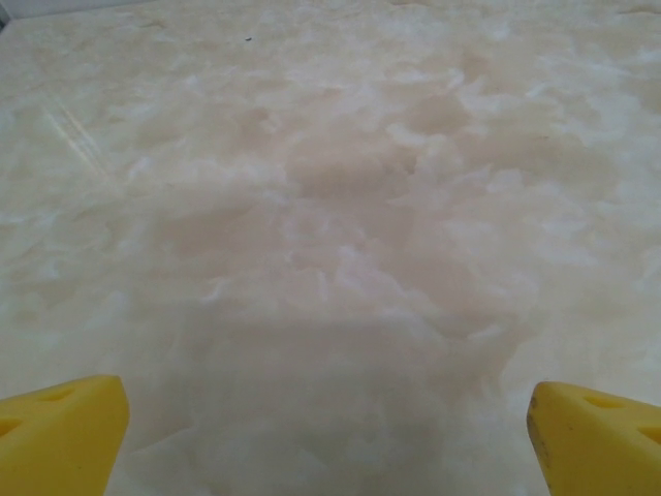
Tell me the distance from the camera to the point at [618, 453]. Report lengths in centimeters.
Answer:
7 cm
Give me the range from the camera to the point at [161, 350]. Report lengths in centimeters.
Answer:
17 cm
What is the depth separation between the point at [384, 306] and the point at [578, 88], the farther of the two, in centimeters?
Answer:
6 cm
